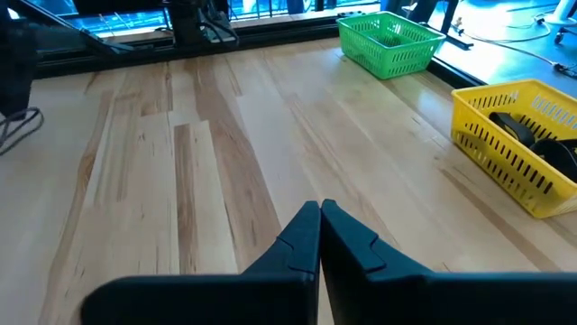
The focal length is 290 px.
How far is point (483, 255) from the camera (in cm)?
23.6
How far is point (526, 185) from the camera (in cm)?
26.2
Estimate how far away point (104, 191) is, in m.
0.294
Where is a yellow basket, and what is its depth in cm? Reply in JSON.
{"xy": [539, 106], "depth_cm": 33.0}
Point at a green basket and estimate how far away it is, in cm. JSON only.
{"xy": [391, 32], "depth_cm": 53.9}
